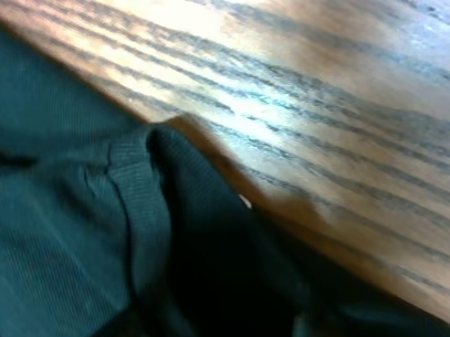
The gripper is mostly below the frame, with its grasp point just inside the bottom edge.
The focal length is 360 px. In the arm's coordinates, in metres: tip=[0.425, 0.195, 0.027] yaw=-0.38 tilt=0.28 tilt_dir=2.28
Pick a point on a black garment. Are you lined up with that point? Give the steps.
Black garment: pixel (63, 235)
Spot straight below the gripper: (234, 284)
Error right in the image ≈ -0.058 m
Error up in the image ≈ 0.012 m
Image right, in the arm's axes = (cos(yaw), sin(yaw)) = (cos(-0.38), sin(-0.38)) = (0.929, -0.371)
Image up, in the arm's axes = (-sin(yaw), cos(yaw)) = (0.371, 0.929)
Move = error right · image right + error up · image up = -0.058 · (0.929, -0.371) + 0.012 · (0.371, 0.929) = (-0.049, 0.033) m
New position = tip + move = (0.425, 0.195) + (-0.049, 0.033) = (0.376, 0.228) m
Distance to move = √((-0.049)² + 0.033²) = 0.059 m
Lined up (within 0.02 m)? 0.059 ≥ 0.02, so no
